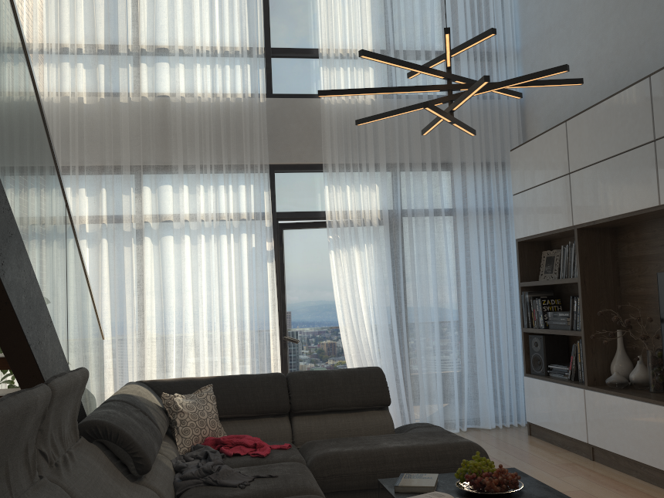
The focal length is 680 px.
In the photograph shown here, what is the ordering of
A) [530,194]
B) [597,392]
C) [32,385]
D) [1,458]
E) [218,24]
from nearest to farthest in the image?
[1,458] < [32,385] < [597,392] < [530,194] < [218,24]

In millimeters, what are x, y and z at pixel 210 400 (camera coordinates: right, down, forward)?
(-728, 906, 4084)

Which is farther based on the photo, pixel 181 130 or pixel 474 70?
pixel 474 70

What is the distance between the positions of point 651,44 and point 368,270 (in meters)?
2.83

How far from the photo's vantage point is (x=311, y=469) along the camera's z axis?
3.54m

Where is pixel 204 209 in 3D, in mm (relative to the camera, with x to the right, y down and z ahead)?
(-1100, -340, 5928)

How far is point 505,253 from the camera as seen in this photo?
249 inches

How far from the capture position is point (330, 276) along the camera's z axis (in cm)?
646

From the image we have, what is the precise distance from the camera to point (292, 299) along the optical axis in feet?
21.2

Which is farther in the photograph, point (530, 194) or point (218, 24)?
point (218, 24)

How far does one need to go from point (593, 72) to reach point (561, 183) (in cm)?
94

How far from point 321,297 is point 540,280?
1983 millimetres

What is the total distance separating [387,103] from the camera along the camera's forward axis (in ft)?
20.5

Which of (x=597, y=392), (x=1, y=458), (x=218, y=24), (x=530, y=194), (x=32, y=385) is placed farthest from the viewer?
(x=218, y=24)

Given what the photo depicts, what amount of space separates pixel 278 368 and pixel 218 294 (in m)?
0.82

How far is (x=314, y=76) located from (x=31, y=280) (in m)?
4.46

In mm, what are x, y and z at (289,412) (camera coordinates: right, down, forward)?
(-273, 1044, 4352)

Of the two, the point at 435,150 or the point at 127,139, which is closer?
the point at 127,139

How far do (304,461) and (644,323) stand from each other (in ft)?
8.72

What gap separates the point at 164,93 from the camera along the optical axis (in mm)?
6109

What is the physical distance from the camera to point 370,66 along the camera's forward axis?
639 centimetres

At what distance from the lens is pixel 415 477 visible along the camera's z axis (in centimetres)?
318

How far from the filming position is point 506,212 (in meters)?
6.48
